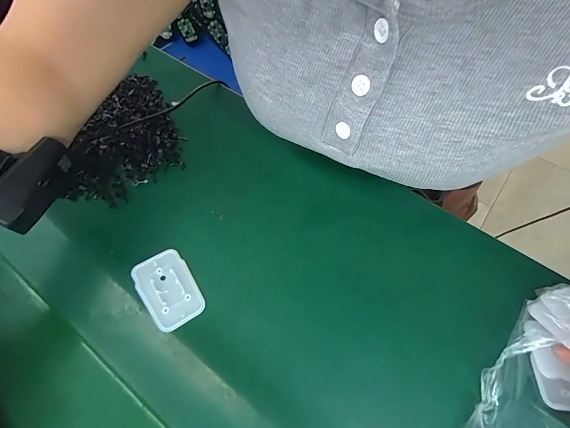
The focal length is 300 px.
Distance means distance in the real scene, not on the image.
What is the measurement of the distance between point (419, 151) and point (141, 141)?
29.0 centimetres

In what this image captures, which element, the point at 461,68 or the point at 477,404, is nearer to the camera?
the point at 461,68

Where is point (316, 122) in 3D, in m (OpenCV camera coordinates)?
(0.022, -0.064, 0.212)

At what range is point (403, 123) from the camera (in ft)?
0.620

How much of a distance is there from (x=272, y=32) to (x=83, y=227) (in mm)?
270

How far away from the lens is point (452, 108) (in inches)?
6.92

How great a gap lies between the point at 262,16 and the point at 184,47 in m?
0.216

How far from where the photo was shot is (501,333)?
9.88 inches

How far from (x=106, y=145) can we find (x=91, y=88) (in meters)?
0.092

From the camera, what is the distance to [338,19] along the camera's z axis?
168 mm

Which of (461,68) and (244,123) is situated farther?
(244,123)

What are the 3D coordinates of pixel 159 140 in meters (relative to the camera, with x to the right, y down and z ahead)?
(-0.143, -0.084, 0.345)

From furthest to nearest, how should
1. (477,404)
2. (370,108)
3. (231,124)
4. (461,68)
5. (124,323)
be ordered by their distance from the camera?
(231,124)
(124,323)
(477,404)
(370,108)
(461,68)

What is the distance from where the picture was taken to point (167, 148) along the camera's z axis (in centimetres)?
34.1

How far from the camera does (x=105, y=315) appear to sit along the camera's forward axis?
0.270 meters

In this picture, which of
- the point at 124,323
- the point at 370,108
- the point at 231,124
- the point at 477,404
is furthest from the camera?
the point at 231,124

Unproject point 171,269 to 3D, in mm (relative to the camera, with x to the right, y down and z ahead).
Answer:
(-105, 51, 280)

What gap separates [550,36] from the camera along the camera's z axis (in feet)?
0.462

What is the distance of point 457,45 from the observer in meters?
0.153

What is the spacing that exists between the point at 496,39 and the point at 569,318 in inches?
8.68

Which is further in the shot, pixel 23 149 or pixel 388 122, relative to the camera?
pixel 23 149

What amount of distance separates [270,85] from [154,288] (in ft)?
0.653

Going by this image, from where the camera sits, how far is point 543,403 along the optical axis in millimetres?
234
